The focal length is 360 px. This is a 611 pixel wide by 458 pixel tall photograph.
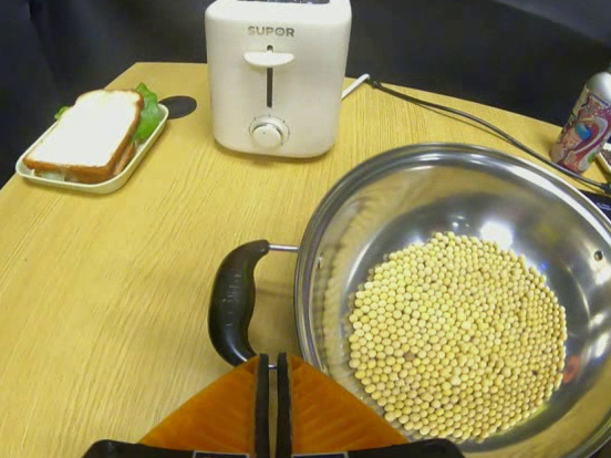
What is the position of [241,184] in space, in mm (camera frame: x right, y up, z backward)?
(-56, 44, -304)

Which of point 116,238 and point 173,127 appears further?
point 173,127

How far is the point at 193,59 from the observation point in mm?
518

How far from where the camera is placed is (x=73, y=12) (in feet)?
1.31

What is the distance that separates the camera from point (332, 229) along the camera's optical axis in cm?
20.9

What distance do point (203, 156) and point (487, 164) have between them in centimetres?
25.3

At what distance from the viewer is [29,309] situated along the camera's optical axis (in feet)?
0.65

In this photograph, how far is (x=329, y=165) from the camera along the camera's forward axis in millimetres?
334

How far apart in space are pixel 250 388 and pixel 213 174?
23.6 centimetres

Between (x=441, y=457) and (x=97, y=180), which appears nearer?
(x=441, y=457)

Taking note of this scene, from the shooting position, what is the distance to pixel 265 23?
0.22m

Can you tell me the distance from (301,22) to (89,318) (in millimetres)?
284

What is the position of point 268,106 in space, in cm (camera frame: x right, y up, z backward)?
(-3.0, 11.5, -27.5)

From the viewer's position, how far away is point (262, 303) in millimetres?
232

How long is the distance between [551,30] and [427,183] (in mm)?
526

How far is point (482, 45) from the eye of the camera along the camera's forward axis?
0.48m

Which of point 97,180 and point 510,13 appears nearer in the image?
point 97,180

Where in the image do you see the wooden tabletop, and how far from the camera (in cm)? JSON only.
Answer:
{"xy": [53, 328], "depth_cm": 19.4}
